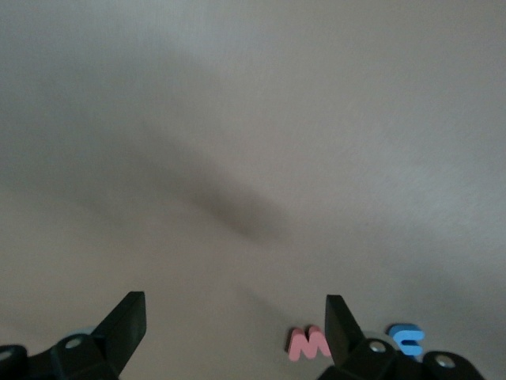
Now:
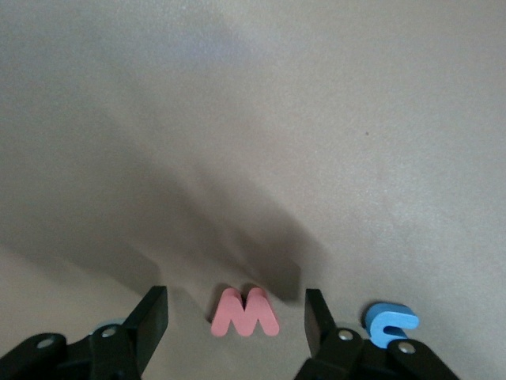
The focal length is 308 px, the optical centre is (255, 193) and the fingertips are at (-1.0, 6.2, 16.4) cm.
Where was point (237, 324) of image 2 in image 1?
[305, 351]
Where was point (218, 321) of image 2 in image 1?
[293, 351]
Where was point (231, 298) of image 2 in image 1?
[299, 335]
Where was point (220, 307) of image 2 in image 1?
[293, 341]
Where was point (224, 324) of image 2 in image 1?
[297, 352]
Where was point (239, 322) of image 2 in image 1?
[306, 350]
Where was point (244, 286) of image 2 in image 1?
[306, 327]
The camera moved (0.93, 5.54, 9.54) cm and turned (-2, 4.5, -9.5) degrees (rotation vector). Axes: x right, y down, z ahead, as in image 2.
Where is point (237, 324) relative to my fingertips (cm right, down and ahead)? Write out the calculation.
Same point in image 1: (305, 351)
Lens distortion: small
Corrected for the turn = (305, 351) rotated by (2, -4.5, 9.5) degrees = (255, 341)
Disparity in x = 255 - 237 = 18 px
Pixels from centre = 255 - 255 = 0 px
Depth = (focal length · move right - pixels from centre · move ahead) / disparity = (308 · 0.93 - 0 · 9.54) / 18 = (286.44 - 0) / 18 = 286.44 / 18 = 15.9 cm
Right of the camera = (x - centre x) · depth / focal length = (237 - 255) · 15.9 / 308 = -0.9 cm
Down from the camera = (y - centre y) · depth / focal length = (324 - 193) · 15.9 / 308 = 6.8 cm
From the fingertips = (right, down, depth) - fingertips = (-0.9, 6.8, 15.9) - (-1.0, 6.2, 16.4) = (0.1, 0.6, -0.5) cm
Between the fingers? yes
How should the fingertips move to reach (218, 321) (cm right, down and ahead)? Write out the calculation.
Same point in image 1: (293, 351)
Lens distortion: small
Corrected for the turn = (293, 351) rotated by (2, -4.5, 9.5) degrees = (243, 339)
Disparity in x = 243 - 218 = 25 px
Pixels from centre = 243 - 255 = -12 px
Depth = (focal length · move right - pixels from centre · move ahead) / disparity = (308 · 0.93 - (-12) · 9.54) / 25 = (286.44 - (-114.48)) / 25 = 400.92 / 25 = 16.0 cm
Right of the camera = (x - centre x) · depth / focal length = (218 - 255) · 16.0 / 308 = -1.9 cm
Down from the camera = (y - centre y) · depth / focal length = (321 - 193) · 16.0 / 308 = 6.6 cm
From the fingertips = (right, down, depth) - fingertips = (-1.9, 6.6, 16.0) - (-1.0, 6.2, 16.4) = (-0.9, 0.4, -0.4) cm
Between the fingers? yes
